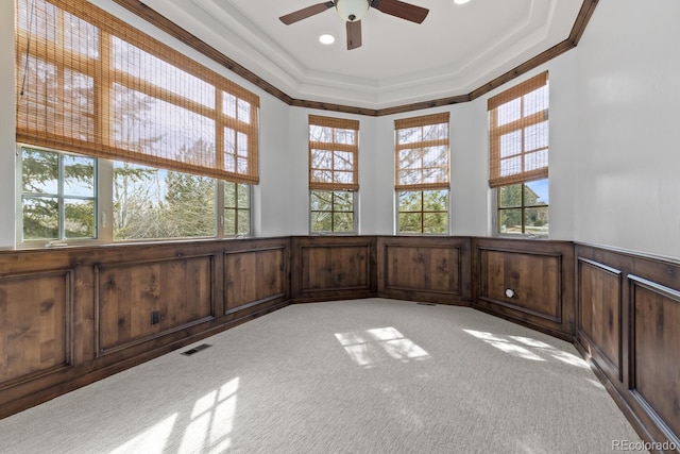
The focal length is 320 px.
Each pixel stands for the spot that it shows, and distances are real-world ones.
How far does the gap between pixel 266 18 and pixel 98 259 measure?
9.10 ft

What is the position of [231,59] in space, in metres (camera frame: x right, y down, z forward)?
(-1.24, -1.91, 3.64)

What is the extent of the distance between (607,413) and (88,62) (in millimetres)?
4224

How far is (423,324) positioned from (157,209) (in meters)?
3.04

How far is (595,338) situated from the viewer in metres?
2.54

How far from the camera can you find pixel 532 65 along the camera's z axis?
3.64 m

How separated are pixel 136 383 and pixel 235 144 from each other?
2.60 metres

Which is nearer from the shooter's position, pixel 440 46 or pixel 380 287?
pixel 440 46

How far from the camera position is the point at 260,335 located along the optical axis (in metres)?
3.36

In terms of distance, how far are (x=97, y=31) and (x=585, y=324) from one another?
4.65 meters

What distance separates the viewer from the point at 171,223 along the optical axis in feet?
10.3

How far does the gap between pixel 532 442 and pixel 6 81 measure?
144 inches

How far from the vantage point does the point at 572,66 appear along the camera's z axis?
3.24 metres

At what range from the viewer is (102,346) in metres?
2.41

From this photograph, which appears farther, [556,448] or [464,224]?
[464,224]

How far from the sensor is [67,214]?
2.35 metres

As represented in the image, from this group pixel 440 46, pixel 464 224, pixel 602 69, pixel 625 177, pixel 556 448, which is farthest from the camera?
pixel 464 224

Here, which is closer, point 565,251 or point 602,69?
point 602,69

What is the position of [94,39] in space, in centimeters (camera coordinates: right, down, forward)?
(-186, -141, 241)

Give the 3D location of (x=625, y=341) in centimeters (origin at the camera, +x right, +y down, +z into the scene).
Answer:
(177, 71, 198)

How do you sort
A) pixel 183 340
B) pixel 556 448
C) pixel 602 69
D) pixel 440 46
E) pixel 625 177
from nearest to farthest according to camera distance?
pixel 556 448 → pixel 625 177 → pixel 602 69 → pixel 183 340 → pixel 440 46

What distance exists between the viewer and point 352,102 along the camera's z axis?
4934 millimetres

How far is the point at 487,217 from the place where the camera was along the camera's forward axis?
4.33 meters
